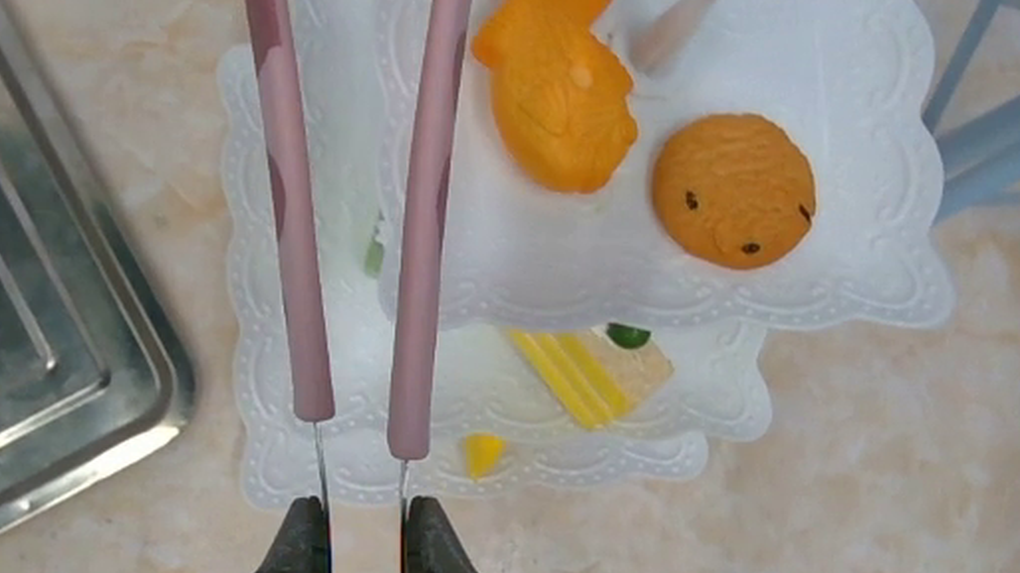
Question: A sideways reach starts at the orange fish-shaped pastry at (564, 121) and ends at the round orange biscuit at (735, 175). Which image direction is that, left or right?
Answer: Right

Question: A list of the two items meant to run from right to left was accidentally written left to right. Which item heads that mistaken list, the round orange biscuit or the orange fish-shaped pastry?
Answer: The orange fish-shaped pastry

